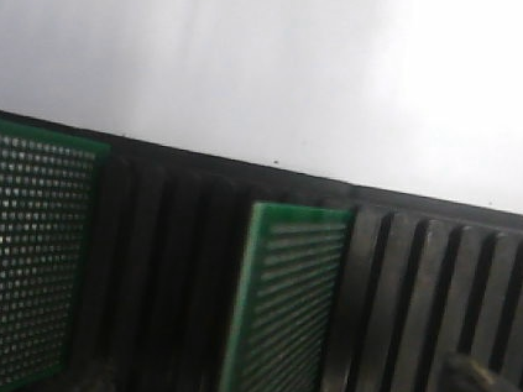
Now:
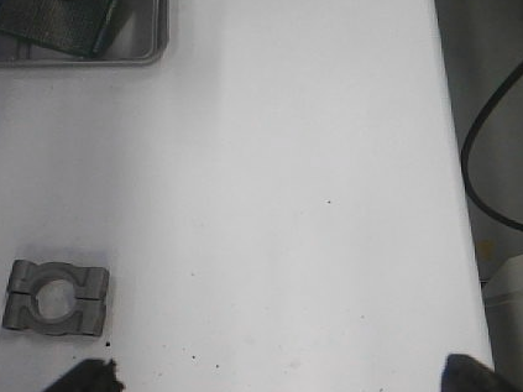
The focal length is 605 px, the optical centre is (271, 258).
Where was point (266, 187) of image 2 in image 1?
out of view
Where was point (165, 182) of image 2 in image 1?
out of view
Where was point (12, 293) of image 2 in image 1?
out of view
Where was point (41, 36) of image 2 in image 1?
out of view
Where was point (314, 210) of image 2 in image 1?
out of view
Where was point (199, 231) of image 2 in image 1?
out of view
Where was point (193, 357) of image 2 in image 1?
out of view
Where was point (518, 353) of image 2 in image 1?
out of view
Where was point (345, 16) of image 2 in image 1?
out of view
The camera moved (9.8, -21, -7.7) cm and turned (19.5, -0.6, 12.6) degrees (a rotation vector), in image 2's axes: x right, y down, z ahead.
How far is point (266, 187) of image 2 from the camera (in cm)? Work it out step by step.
In image 1: out of view, so can't triangulate
Depth by eye ≈ 37.0 cm
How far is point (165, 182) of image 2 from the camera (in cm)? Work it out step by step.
In image 1: out of view, so can't triangulate
Depth by eye ≈ 37.1 cm
